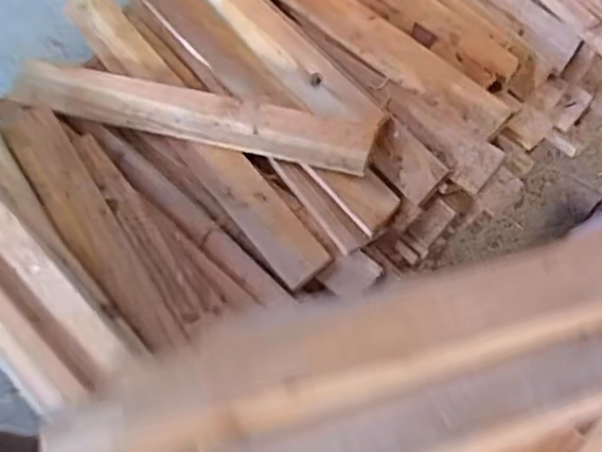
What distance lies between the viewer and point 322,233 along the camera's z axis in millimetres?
815

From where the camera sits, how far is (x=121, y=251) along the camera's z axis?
0.82 m

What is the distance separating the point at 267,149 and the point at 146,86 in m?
0.18

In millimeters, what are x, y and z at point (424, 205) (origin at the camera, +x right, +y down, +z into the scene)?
(165, -25, 819)

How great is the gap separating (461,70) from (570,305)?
581mm

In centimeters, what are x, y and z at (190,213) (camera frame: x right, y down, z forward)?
(-12.7, -0.9, 87.1)

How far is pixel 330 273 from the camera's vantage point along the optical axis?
800 millimetres

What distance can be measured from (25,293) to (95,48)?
1.176 ft

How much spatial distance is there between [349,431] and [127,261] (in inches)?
21.32

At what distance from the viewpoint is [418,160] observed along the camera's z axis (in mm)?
810

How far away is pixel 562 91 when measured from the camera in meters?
0.87

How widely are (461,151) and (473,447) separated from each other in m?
0.55

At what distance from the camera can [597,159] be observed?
3.671 ft

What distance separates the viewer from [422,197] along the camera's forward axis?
0.80 m

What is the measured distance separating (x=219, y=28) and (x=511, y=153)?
42.6 cm

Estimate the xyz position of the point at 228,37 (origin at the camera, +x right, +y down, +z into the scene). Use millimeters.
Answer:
(-81, -244, 938)

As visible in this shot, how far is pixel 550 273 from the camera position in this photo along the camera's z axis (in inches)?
13.79

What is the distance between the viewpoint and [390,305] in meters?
0.37
